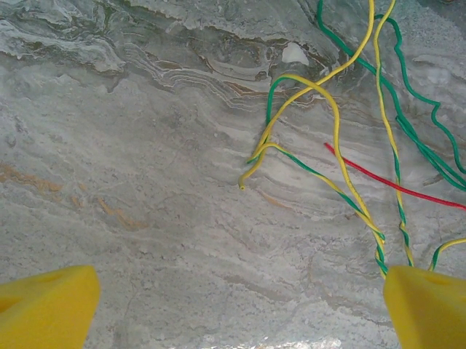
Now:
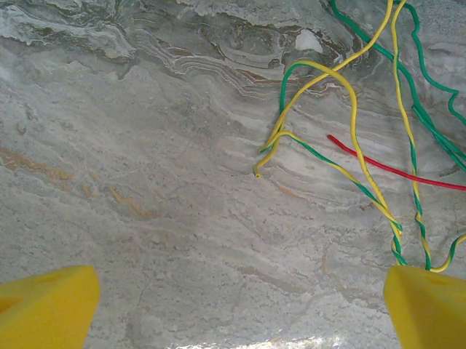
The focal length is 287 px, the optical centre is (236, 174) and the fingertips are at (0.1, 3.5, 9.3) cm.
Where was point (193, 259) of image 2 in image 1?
[180, 269]
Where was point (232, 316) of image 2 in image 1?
[219, 324]
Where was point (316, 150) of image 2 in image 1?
[301, 161]
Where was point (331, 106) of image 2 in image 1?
[317, 117]
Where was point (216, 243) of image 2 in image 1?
[203, 252]
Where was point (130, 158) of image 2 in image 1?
[119, 169]
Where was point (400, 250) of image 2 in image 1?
[383, 259]
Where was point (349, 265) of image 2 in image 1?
[334, 273]
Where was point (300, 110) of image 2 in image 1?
[286, 122]
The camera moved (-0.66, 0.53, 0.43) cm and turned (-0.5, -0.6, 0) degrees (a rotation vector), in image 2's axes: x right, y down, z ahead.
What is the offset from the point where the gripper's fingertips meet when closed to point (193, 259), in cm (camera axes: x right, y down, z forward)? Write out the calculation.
Match in image 1: (180, 269)
Lens distortion: small
Without the rotation = (180, 269) rotated by (0.5, 0.6, 0) degrees = (183, 266)
Shift in x = 183 − 193 = -10 px
Pixels from centre = 183 − 236 = -53 px
Depth = (focal length × move right − pixels from centre × move ahead) / shift = (287 × (-0.66) − (-53) × 0.43) / (-10) = (-189.42 − (-22.79)) / (-10) = -166.63 / (-10) = 16.7 cm
Right of the camera = (x − centre x) × depth / focal length = (193 − 236) × 16.7 / 287 = -2.5 cm
Down from the camera = (y − centre y) × depth / focal length = (259 − 174) × 16.7 / 287 = 4.9 cm
From the fingertips = (right, down, depth) − fingertips = (-2.5, 4.9, 16.7) − (0.1, 3.5, 9.3) = (-2.6, 1.4, 7.4) cm
Between the fingers? no
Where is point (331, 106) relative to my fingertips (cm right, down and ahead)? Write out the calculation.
Match in image 1: (317, 117)
Lens distortion: small
Without the rotation = (317, 117) rotated by (0.5, 0.6, 0) degrees = (320, 114)
Shift in x = 320 − 331 = -11 px
Pixels from centre = 320 − 236 = 84 px
Depth = (focal length × move right − pixels from centre × move ahead) / shift = (287 × (-0.66) − 84 × 0.43) / (-11) = (-189.42 − 36.12) / (-11) = -225.54 / (-11) = 20.5 cm
Right of the camera = (x − centre x) × depth / focal length = (331 − 236) × 20.5 / 287 = 6.8 cm
Down from the camera = (y − centre y) × depth / focal length = (106 − 174) × 20.5 / 287 = -4.9 cm
From the fingertips = (right, down, depth) − fingertips = (6.8, -4.9, 20.5) − (0.1, 3.5, 9.3) = (6.7, -8.4, 11.2) cm
Between the fingers? no
